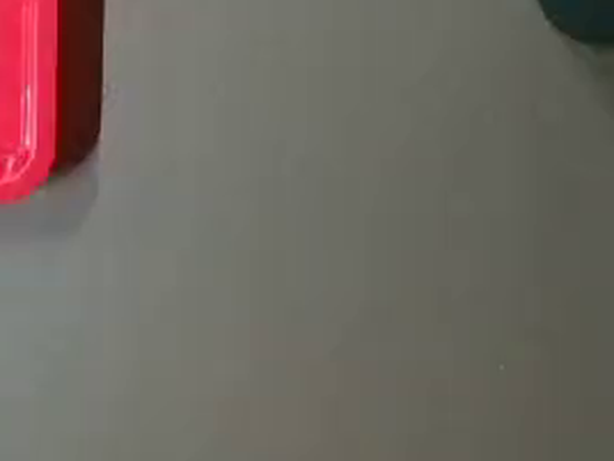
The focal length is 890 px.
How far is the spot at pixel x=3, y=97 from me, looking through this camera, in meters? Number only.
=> 0.522
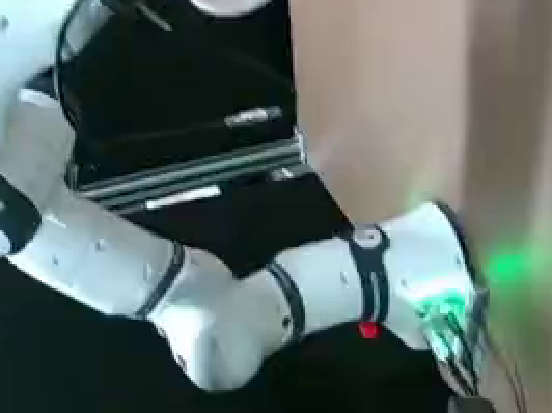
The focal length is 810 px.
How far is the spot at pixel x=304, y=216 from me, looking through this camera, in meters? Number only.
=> 1.575
